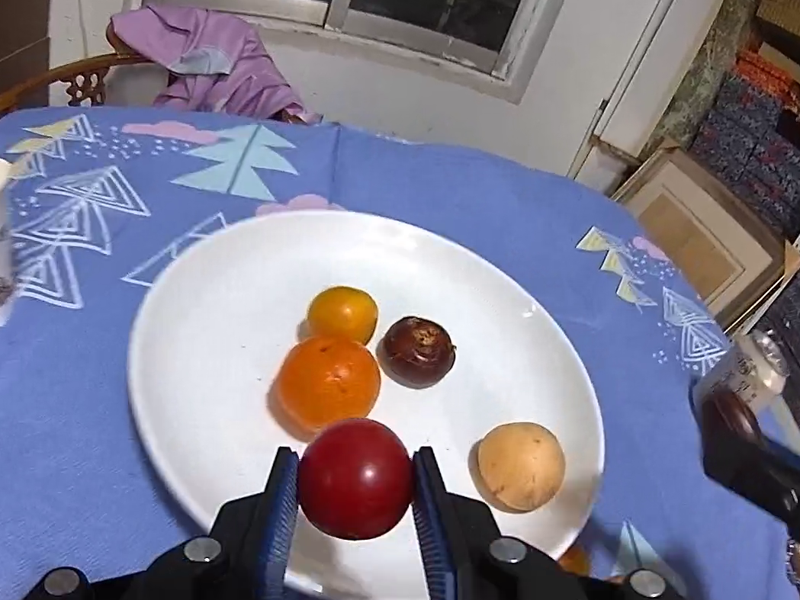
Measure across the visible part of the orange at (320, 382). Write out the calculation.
Actual span ≈ 4.9 cm
Edge pixels: (275, 399), (376, 363)
Span in the image = sqrt((376 - 275)^2 + (399 - 363)^2) = 107 px
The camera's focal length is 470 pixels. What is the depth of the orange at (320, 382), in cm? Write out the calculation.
Distance = focal length * actual span / span in the image = 470 * 4.9 / 107 = 21.5 cm
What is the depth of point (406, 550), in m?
0.192
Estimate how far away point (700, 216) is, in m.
1.057
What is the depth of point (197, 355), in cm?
23.1
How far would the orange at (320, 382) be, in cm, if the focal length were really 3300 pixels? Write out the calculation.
Distance = focal length * actual span / span in the image = 3300 * 4.9 / 107 = 151.1 cm
